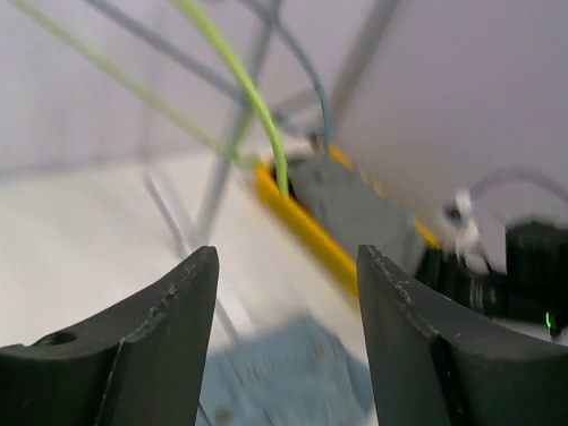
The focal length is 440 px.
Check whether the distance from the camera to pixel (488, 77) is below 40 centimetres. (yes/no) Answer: no
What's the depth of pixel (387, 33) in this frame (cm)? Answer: 96.9 centimetres
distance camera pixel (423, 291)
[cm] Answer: 10.2 centimetres
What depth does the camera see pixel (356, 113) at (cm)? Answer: 108.6 centimetres
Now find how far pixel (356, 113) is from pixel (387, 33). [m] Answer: 0.200 metres
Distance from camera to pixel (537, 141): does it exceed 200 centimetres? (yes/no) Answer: no
